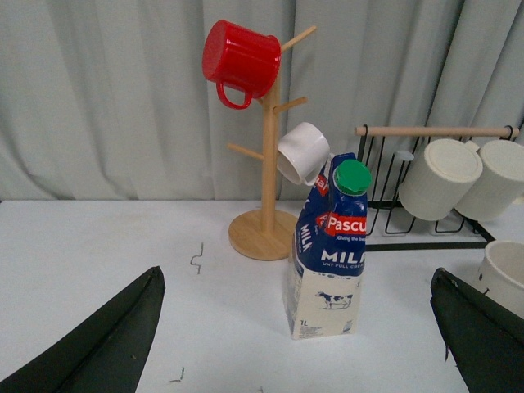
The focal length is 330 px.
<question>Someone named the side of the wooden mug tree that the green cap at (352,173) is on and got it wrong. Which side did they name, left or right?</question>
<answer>left</answer>
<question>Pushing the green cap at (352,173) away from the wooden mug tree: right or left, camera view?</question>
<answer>right</answer>
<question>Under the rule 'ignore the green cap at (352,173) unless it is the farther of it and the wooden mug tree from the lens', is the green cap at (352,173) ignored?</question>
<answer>yes</answer>
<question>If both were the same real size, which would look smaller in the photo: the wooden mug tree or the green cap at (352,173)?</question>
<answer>the wooden mug tree</answer>
